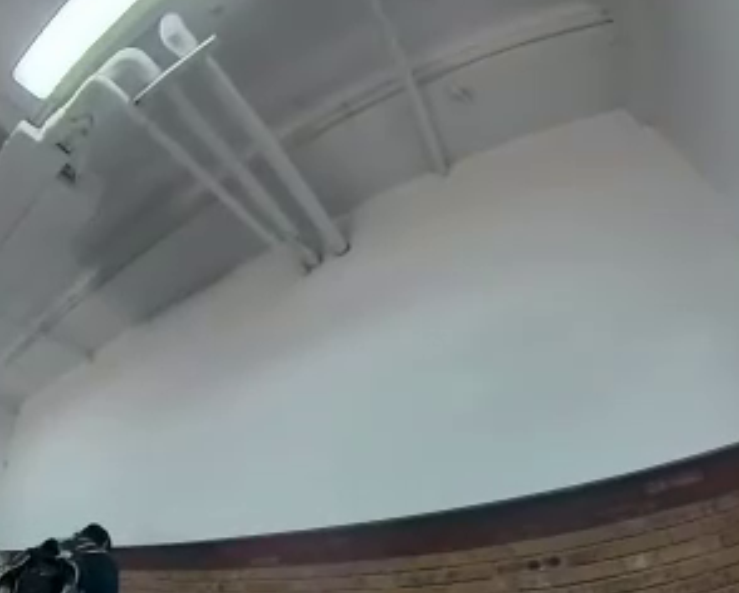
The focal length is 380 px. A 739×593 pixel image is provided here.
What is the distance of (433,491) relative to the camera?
48.04 inches

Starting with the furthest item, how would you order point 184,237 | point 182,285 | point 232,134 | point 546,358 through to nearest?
point 182,285, point 184,237, point 232,134, point 546,358

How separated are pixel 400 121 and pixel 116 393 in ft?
8.18

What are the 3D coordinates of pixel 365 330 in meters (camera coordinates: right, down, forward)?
(-0.015, 0.149, 1.738)

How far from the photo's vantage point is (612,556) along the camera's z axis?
3.254 feet

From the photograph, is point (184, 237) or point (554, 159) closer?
point (554, 159)

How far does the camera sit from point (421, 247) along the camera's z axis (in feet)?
6.20

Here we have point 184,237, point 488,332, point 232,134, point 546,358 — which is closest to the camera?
point 546,358

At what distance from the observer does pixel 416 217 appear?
2025mm

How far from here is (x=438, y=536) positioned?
1220 mm

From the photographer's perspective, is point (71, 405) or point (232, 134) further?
point (71, 405)

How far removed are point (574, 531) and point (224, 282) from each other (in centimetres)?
228.2

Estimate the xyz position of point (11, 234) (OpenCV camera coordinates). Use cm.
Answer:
(-172.1, -45.6, 146.7)

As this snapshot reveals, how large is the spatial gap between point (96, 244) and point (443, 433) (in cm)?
233.5

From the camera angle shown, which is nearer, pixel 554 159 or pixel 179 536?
pixel 179 536

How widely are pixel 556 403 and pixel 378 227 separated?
1243 mm

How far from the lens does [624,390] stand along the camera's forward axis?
3.918ft

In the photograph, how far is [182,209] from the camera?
2.10 meters

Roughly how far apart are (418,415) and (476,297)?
54.9cm

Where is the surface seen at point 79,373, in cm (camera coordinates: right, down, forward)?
(-256.6, 52.6, 275.0)

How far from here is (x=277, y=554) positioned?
1.37 m

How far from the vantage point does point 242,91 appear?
1.81 m

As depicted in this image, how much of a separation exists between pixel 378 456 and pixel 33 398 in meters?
3.96
